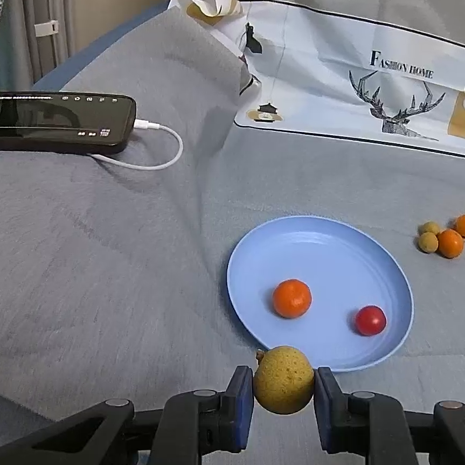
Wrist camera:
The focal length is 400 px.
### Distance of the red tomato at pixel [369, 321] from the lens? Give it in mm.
About 392 mm

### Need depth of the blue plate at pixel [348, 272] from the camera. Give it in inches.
About 17.6 in

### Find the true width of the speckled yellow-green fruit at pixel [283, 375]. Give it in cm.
About 2.0 cm

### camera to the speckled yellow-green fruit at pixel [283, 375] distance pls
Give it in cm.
About 13.2 cm

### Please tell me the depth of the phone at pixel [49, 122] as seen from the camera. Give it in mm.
About 269 mm

